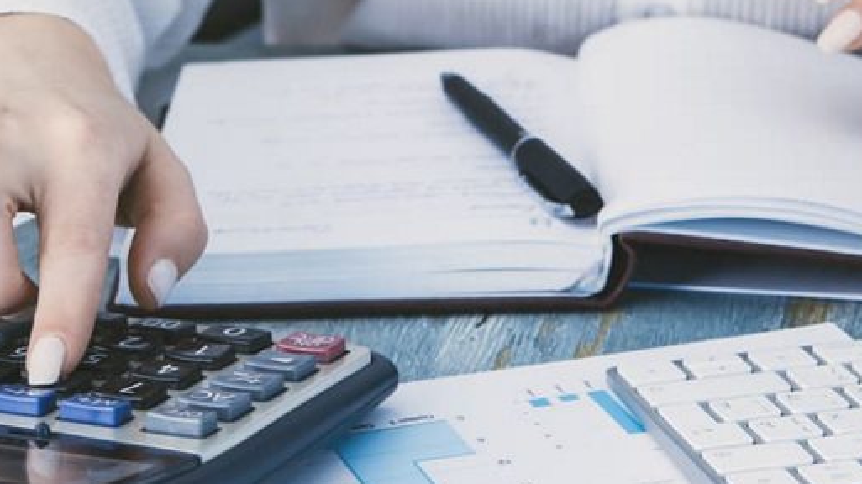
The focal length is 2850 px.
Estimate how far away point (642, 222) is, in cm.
81.5
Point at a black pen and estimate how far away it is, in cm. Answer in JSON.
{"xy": [523, 150], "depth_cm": 87.5}
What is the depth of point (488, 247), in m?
0.823
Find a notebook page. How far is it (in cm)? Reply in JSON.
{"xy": [785, 143], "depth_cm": 85.7}
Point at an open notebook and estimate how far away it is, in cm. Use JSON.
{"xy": [624, 121], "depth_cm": 87.3}
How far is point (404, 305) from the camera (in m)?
0.816
